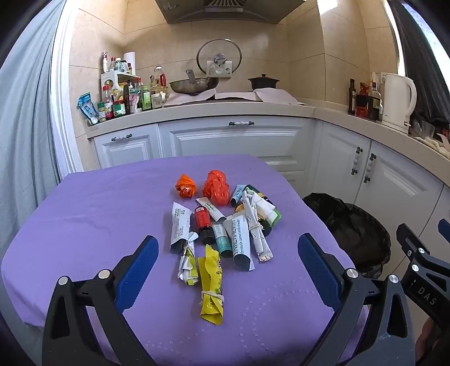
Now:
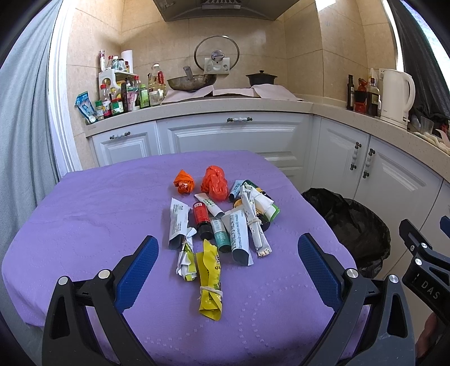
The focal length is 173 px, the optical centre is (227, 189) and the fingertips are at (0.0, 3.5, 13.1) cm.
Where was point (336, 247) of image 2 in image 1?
[337, 250]
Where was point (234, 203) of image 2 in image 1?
[235, 208]
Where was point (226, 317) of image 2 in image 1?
[227, 322]
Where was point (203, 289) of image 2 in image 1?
[205, 294]
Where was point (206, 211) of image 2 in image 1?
[208, 215]
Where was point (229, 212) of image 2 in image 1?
[231, 217]
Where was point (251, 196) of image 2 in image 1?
[253, 201]
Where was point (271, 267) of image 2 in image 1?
[272, 272]
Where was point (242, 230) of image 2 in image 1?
[244, 235]
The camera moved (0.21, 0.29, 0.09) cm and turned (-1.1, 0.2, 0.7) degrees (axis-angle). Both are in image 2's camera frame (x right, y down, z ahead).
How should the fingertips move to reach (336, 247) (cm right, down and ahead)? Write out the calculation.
In image 1: (337, 250)
Lens distortion: too large to triangulate
Estimated depth: about 20.8 cm
Right of the camera: about 16.2 cm
Down from the camera: about 8.6 cm
Offset = (right, down, depth) - fingertips = (16.2, 8.6, 20.8) - (0.0, 3.5, 13.1) = (16.2, 5.1, 7.7) cm
Is that point where the fingertips would close? no
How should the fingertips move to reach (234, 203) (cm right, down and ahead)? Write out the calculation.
In image 1: (235, 208)
Lens distortion: small
Without the rotation = (235, 208) rotated by (1.1, -0.2, -0.7) degrees = (235, 205)
Shift in y = 205 - 203 = 2 px, too small to triangulate
Estimated depth: about 29.0 cm
Right of the camera: about 1.1 cm
Down from the camera: about 2.5 cm
Offset = (right, down, depth) - fingertips = (1.1, 2.5, 29.0) - (0.0, 3.5, 13.1) = (1.1, -1.0, 15.9) cm
Is that point where the fingertips would close? no
